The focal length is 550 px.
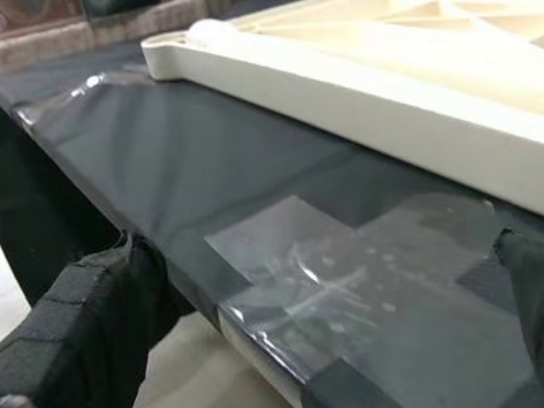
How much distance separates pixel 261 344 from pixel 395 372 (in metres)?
0.049

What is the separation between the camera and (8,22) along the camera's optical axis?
1.030 metres

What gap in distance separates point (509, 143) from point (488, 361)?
10.4cm

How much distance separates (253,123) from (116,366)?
0.323 m

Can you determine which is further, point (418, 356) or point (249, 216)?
point (249, 216)

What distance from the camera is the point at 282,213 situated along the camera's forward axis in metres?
0.277

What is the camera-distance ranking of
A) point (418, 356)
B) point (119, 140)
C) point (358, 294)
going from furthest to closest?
1. point (119, 140)
2. point (358, 294)
3. point (418, 356)

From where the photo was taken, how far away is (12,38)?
40.55 inches

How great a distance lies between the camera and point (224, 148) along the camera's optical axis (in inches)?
14.43

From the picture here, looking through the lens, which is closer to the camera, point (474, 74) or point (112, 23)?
point (474, 74)

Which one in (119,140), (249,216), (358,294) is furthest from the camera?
(119,140)

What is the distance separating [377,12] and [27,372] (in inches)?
24.29

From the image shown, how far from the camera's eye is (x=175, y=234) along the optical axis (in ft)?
0.913

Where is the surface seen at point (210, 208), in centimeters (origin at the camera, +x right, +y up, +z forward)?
(-3.2, -0.2, 29.6)

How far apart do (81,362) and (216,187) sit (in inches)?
9.64

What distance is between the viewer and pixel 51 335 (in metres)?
0.073

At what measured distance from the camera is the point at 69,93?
0.565 meters

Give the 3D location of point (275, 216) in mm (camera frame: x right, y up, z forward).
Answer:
(2, -6, 276)

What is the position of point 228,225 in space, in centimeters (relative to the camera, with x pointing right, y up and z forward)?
(-2.1, -1.1, 27.6)

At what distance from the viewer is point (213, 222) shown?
0.282 metres

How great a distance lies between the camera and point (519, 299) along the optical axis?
0.315ft

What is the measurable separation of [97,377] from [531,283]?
0.229 ft

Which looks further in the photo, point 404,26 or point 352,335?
point 404,26
